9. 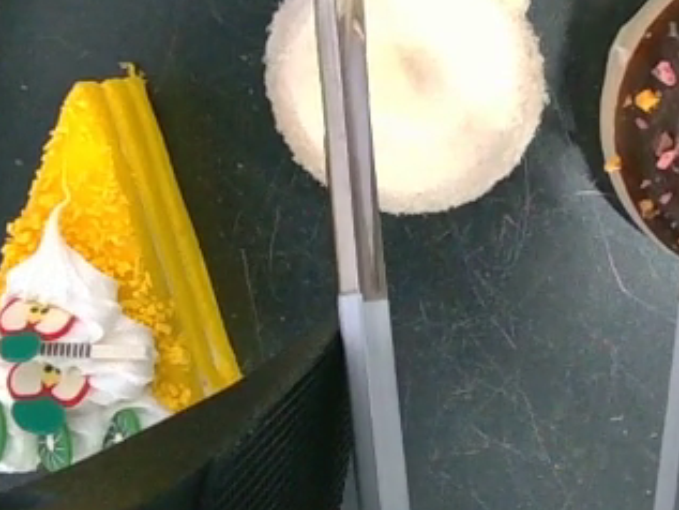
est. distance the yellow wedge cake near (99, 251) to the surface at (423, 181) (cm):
5.9
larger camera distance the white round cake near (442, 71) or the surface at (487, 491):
surface at (487, 491)
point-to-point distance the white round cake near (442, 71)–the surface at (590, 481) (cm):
10.7
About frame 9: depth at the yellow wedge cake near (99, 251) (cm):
18.0
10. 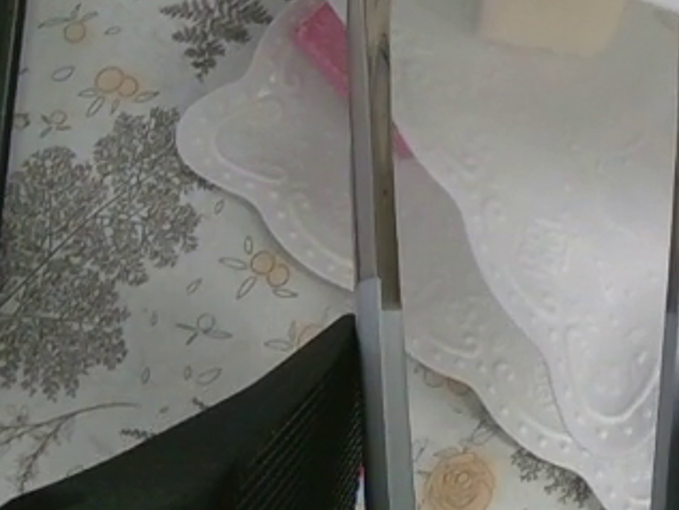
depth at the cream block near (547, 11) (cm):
23.8
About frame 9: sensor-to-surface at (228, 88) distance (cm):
20.2
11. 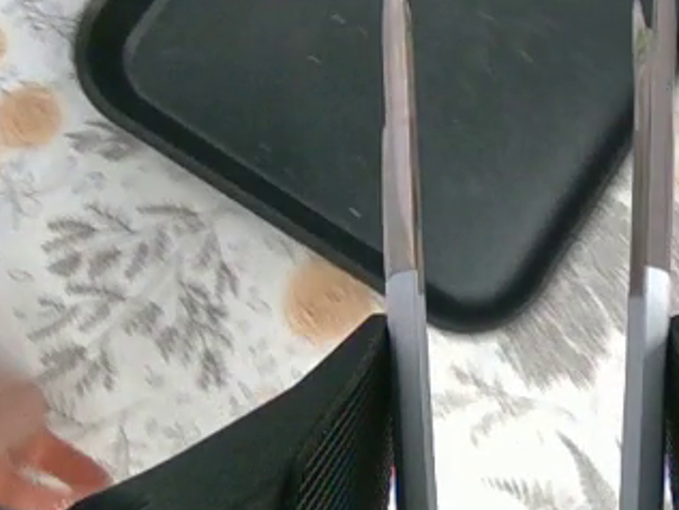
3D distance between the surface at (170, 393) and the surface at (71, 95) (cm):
14.4
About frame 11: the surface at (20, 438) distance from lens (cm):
39.7
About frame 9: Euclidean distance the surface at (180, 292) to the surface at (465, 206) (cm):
6.1
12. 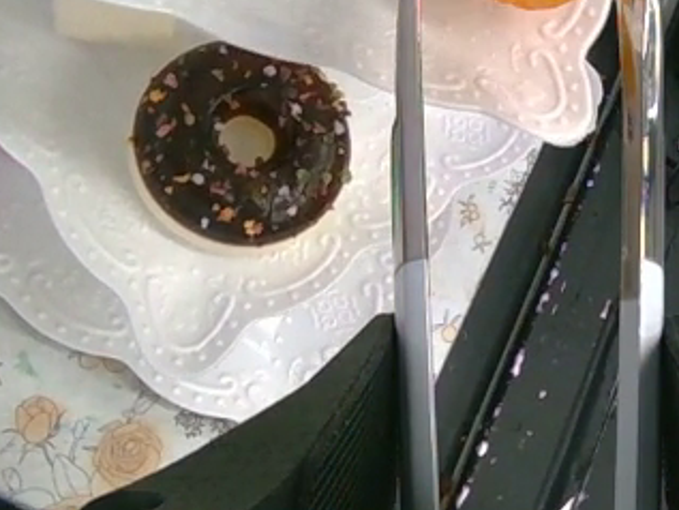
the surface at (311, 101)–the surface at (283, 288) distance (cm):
6.1
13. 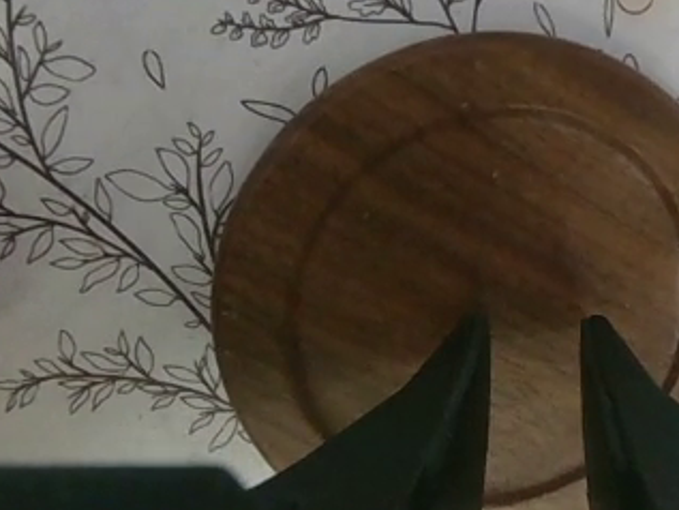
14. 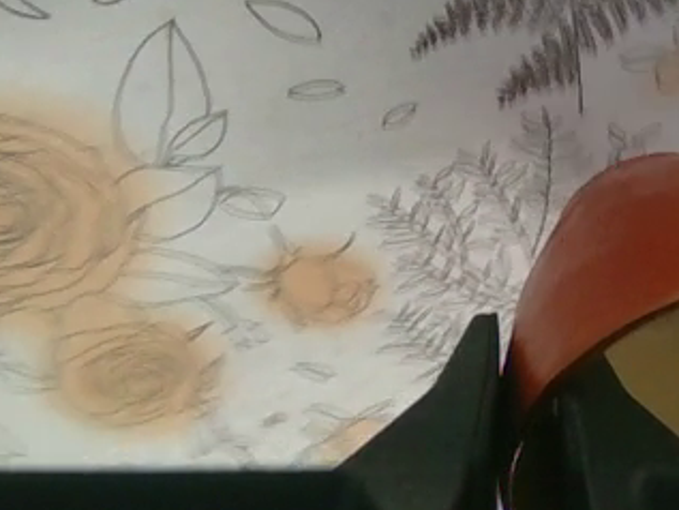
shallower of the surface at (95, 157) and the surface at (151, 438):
surface at (95, 157)
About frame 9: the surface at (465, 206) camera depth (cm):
20.2
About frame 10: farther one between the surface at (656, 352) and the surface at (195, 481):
surface at (656, 352)
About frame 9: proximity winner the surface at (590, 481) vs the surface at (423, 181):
surface at (423, 181)
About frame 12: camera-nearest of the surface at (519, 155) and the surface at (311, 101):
surface at (311, 101)
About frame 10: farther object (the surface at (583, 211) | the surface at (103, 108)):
surface at (103, 108)
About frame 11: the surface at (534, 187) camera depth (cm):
43.1
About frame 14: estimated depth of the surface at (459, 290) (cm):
18.8
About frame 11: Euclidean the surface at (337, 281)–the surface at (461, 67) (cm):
11.7
